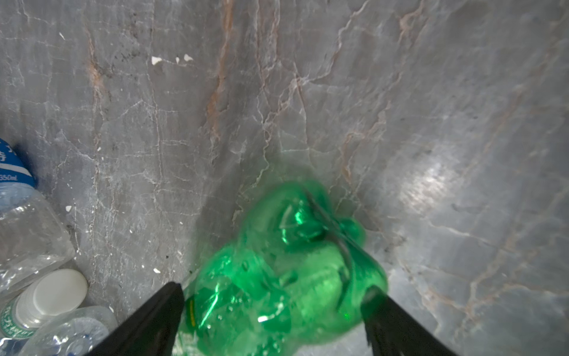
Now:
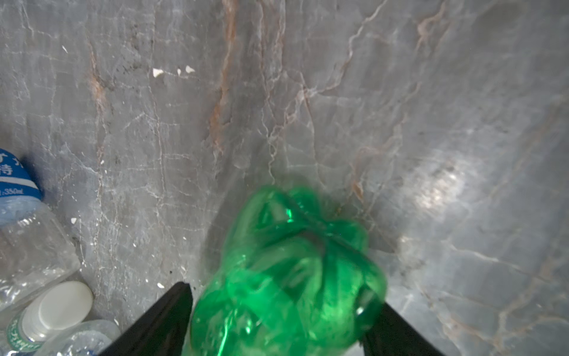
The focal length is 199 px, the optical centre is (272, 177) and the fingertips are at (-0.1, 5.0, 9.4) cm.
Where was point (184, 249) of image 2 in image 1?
[180, 234]
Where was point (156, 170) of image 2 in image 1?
[153, 156]
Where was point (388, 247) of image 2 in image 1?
[373, 226]
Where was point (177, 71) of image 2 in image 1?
[176, 60]
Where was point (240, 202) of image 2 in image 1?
[235, 187]
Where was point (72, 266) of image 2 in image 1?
[67, 253]
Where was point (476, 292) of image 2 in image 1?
[451, 264]
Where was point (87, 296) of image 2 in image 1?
[81, 284]
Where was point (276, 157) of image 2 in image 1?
[270, 142]
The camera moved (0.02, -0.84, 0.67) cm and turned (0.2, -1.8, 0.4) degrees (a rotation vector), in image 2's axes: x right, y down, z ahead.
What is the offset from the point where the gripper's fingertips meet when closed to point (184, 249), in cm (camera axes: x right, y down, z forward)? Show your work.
Match in image 1: (180, 234)
Lens distortion: small
With the camera's turn undone = (180, 234) rotated by (-0.2, 1.8, -0.4) degrees = (188, 235)
Shift in y = 235 − 249 = -14 px
Pixels from centre = 235 − 177 = 58 px
Depth = (focal length × move down − pixels from centre × move ahead) ÷ shift = (199 × (-0.84) − 58 × 0.67) ÷ (-14) = (-167.16 − 38.86) ÷ (-14) = -206.02 ÷ (-14) = 14.7 cm
Right of the camera ≈ -6.5 cm
Down from the camera ≈ 5.0 cm
From the fingertips = (right, down, depth) − fingertips = (-6.5, 5.0, 14.7) − (-0.1, 5.0, 9.4) = (-6.4, 0.0, 5.3) cm
Between the fingers? no
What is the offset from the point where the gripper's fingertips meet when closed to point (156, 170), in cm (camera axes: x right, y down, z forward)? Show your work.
Match in image 1: (153, 156)
Lens distortion: small, but non-square pixels can throw off triangulation
Depth ≈ 14.2 cm
Right of the camera = (x − centre x) × depth ÷ focal length = (156 − 272) × 14.2 ÷ 199 = -8.3 cm
Down from the camera = (y − centre y) × depth ÷ focal length = (170 − 177) × 14.2 ÷ 199 = -0.5 cm
From the fingertips = (right, down, depth) − fingertips = (-8.3, -0.5, 14.2) − (-0.1, 5.0, 9.4) = (-8.2, -5.5, 4.8) cm
Between the fingers? no
